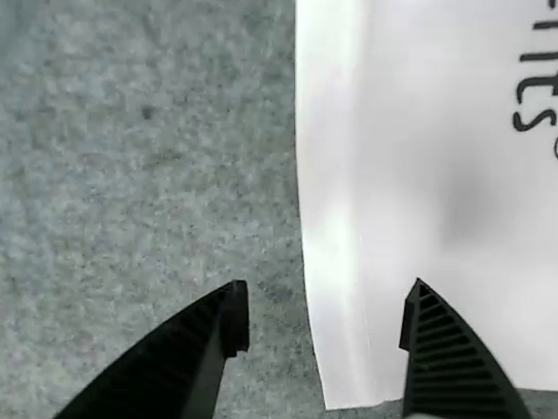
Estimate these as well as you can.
### Does the surface at (474, 210) lie farther from the camera than the surface at (432, 46)?
yes

### What is the distance between the camera and the surface at (319, 184)? In centimetres, please.
14

### Depth difference? the surface at (237, 225) vs. the surface at (446, 71). In centimetres, please.
2

